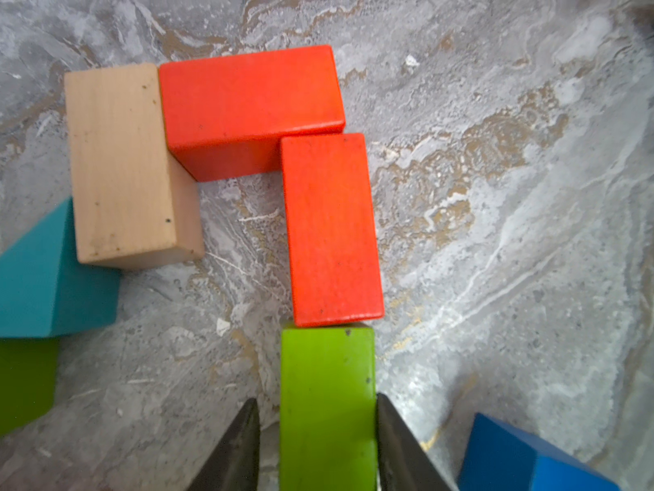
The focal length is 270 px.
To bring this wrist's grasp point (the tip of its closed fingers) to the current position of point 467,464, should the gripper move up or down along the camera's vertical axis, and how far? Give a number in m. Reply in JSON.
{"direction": "down", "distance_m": 0.028}

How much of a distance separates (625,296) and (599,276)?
0.015 meters

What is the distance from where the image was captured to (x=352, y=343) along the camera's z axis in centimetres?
8.6

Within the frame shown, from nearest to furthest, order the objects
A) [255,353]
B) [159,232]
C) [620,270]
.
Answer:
[159,232] < [255,353] < [620,270]

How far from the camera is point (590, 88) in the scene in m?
0.143

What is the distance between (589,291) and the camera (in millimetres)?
128

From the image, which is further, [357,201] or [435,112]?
[435,112]

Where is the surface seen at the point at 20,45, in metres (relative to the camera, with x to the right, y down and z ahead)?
(-0.130, -0.079, 0.112)

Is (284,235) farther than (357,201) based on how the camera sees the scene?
Yes

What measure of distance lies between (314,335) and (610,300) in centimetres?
13.9

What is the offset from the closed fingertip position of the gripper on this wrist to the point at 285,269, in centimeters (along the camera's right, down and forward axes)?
(-1.4, -4.3, 1.8)

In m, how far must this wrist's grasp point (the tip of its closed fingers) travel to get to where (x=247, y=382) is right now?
0.030

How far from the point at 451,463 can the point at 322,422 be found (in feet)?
0.217

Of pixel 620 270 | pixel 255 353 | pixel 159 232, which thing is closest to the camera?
pixel 159 232

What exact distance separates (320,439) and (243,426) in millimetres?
24

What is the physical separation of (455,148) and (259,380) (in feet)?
0.419

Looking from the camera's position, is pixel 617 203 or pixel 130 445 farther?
pixel 617 203

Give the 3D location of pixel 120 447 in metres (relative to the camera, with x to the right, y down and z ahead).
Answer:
(-0.076, 0.070, 0.097)

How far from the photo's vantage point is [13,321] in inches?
2.90

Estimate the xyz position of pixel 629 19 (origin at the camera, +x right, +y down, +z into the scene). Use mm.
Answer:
(157, -110, 152)

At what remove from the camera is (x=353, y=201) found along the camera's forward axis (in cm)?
9.1

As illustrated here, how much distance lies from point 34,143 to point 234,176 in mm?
82

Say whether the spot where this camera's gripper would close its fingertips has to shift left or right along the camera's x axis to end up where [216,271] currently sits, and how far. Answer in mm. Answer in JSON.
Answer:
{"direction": "left", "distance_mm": 41}

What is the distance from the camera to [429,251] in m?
0.122

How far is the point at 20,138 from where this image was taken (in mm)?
107

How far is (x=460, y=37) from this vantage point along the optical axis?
0.455 ft

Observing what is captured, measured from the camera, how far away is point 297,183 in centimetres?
9.0
